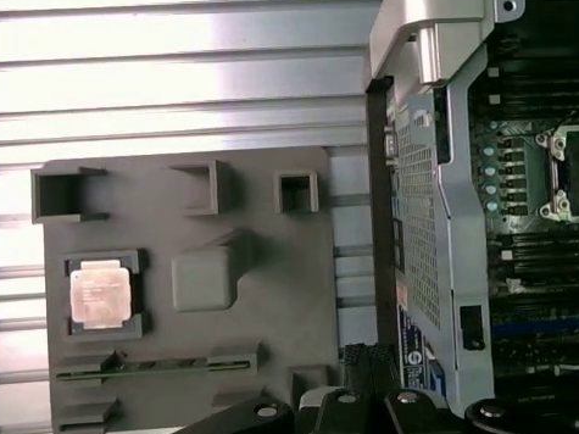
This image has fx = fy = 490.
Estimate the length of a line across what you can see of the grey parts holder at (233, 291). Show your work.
True span ≈ 21.7 cm
Edges: (46, 299), (332, 282)
Span in the image = √((332 − 46)² + (299 − 282)²) = 287 px
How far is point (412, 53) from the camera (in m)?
0.25
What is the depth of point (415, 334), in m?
0.36
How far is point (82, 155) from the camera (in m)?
0.37
